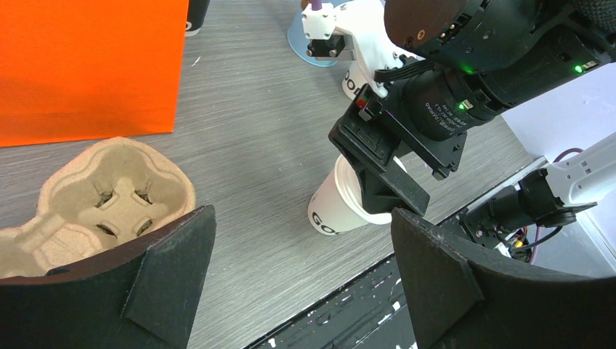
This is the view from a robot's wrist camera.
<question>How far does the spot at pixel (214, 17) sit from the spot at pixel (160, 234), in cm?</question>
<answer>50.2 centimeters</answer>
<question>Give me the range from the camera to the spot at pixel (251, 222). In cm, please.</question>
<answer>39.0 centimeters</answer>
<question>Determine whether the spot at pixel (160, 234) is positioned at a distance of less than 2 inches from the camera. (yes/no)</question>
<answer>no</answer>
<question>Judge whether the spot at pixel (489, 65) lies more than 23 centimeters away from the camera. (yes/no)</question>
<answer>no</answer>
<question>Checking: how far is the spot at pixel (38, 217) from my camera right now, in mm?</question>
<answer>235 millimeters</answer>
